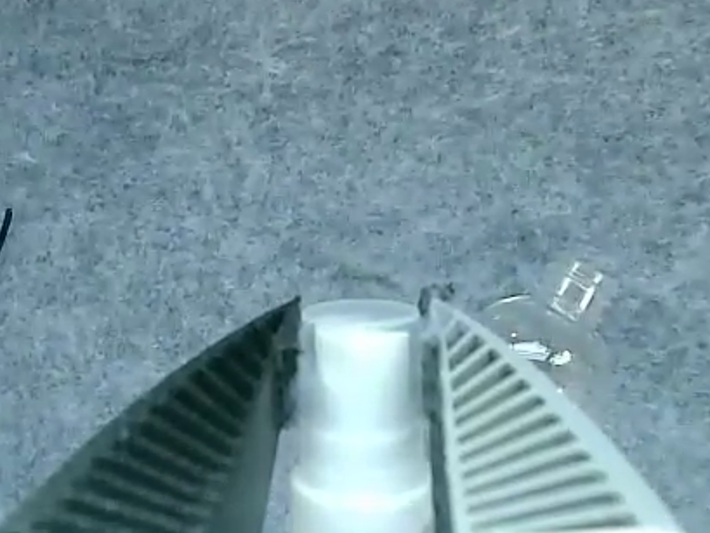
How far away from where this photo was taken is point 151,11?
249 mm

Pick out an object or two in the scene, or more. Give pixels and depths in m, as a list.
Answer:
- uncapped bottle (552,313): 0.238 m

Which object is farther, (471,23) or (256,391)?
(471,23)

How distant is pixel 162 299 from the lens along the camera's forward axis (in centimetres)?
25.6

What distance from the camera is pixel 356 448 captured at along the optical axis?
4.91 inches

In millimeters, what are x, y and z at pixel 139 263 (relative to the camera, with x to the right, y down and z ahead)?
(-71, -1, 256)

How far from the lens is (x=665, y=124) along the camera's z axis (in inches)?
9.03

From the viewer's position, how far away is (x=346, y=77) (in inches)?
9.51

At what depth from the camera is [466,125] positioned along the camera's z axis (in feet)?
0.779

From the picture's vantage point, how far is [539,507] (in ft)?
0.295

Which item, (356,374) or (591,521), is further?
(356,374)

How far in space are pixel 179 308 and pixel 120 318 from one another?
21 mm

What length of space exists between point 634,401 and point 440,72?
114 mm

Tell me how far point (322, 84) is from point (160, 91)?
0.054 m

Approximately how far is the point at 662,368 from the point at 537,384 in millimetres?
141

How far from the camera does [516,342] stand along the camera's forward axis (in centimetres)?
24.0

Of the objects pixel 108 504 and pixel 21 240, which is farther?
pixel 21 240

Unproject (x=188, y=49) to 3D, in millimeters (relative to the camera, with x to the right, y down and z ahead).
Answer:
(-54, -70, 248)
